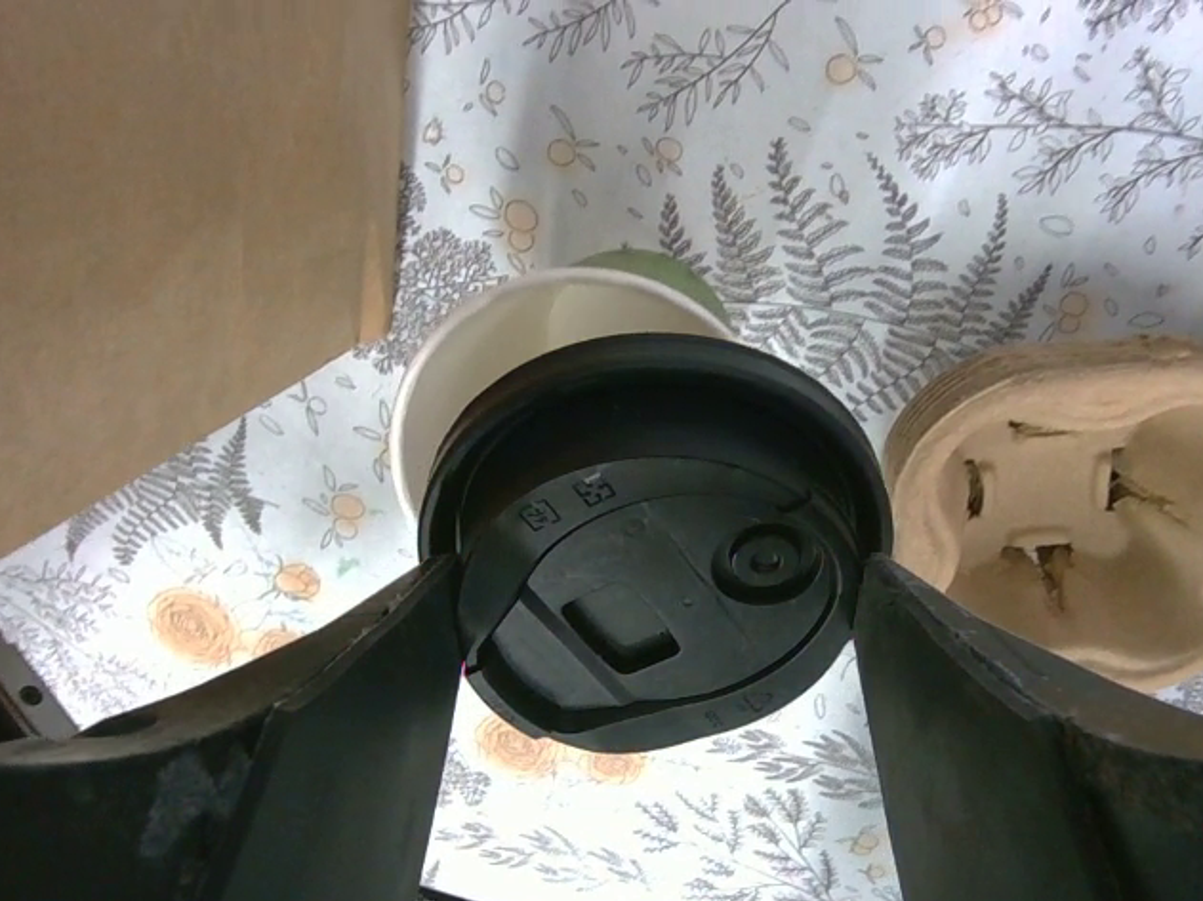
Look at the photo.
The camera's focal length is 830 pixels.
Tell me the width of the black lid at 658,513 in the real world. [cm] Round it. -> 7 centimeters
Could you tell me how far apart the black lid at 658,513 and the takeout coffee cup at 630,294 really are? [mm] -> 66 millimeters
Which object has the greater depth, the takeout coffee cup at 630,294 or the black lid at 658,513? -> the takeout coffee cup
